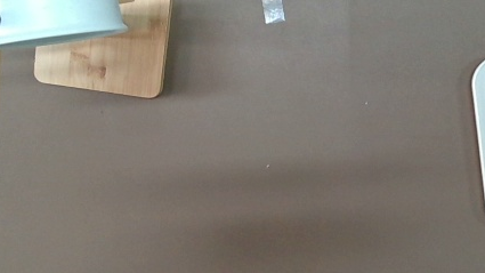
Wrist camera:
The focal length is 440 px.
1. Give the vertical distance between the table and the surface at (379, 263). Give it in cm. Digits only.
0.0
